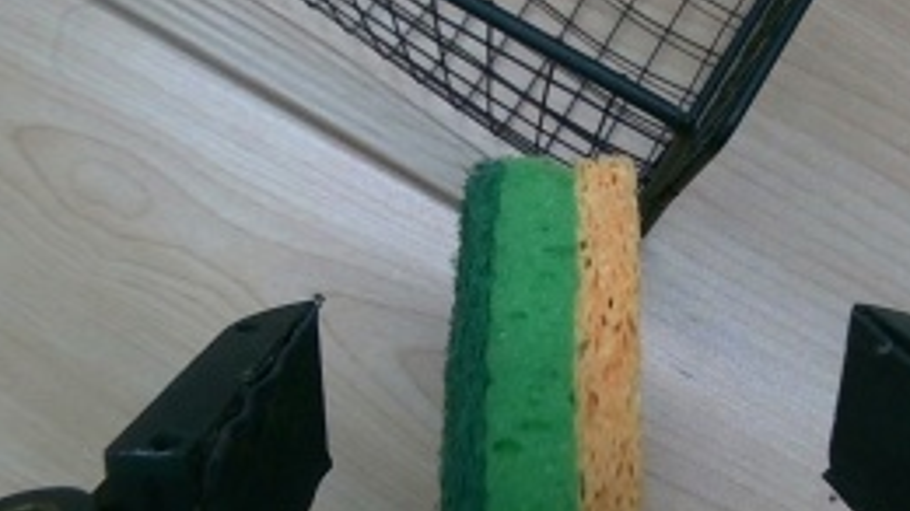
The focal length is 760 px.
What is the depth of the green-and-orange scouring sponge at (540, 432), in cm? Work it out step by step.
Actual size ≈ 2.6 cm
Opposite edges: (446, 432), (638, 432)
Apparent size = 638 − 446 = 192 px
Distance from the camera = focal length × actual size ÷ apparent size = 760 × 2.6 ÷ 192 = 10.3 cm
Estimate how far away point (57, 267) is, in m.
0.206
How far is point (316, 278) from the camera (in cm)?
20.5
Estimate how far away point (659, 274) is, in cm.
20.5
